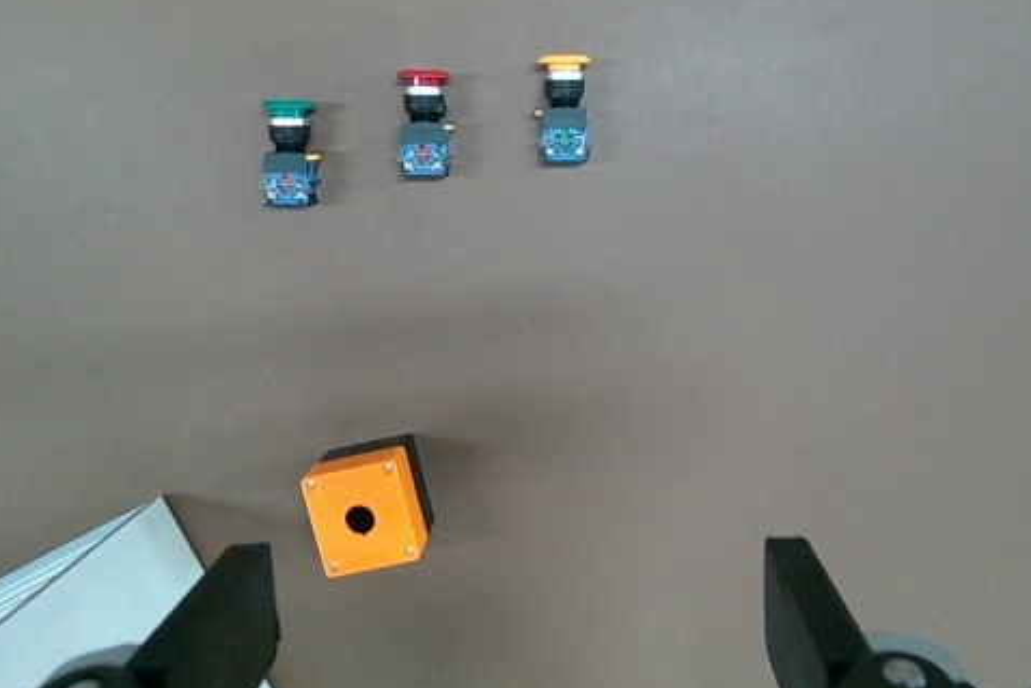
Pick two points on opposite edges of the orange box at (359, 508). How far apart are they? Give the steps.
True size ≈ 8.5 cm
Edges: (311, 520), (426, 492)
Size in pixels = √((426 - 311)² + (520 - 492)²) = 118 px
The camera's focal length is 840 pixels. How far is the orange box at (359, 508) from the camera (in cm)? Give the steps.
Distance from the camera = focal length · true size / size in pixels = 840 · 8.5 / 118 = 60.5 cm
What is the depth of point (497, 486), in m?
0.67
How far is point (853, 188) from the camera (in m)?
0.63
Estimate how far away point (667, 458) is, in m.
0.66
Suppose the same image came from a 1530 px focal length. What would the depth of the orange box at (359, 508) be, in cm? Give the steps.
Distance from the camera = focal length · true size / size in pixels = 1530 · 8.5 / 118 = 110.2 cm
